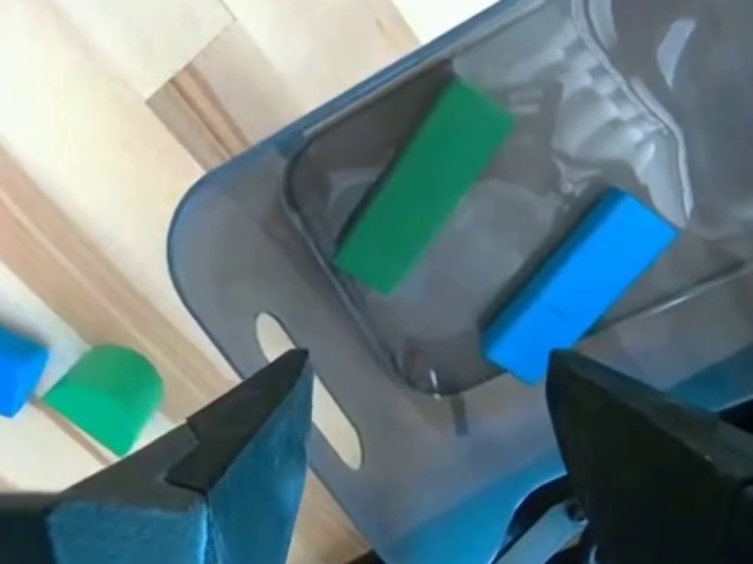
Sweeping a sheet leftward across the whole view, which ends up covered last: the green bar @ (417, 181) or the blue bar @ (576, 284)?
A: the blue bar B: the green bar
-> B: the green bar
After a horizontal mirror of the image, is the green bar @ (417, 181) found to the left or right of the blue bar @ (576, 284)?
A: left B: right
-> B: right
